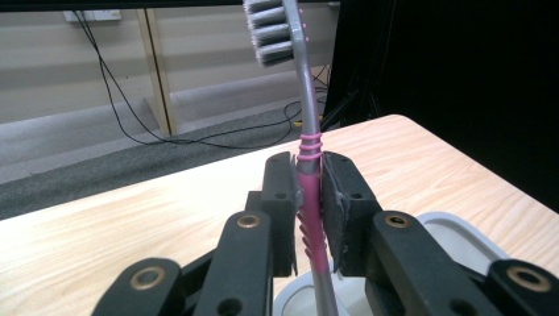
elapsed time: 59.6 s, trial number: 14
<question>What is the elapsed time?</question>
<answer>59.6 s</answer>
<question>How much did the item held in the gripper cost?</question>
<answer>Can't tell from the photo.</answer>
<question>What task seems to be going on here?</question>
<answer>The gripper seems to be picking up or moving a toothbrush.</answer>
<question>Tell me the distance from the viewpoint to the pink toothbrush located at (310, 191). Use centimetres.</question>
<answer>Approx. 9.8 cm.</answer>
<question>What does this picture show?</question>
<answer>A black robotic gripper holds a pink and grey toothbrush upright above a light wooden table, with a pale grey container behind it and black cables on the floor.</answer>
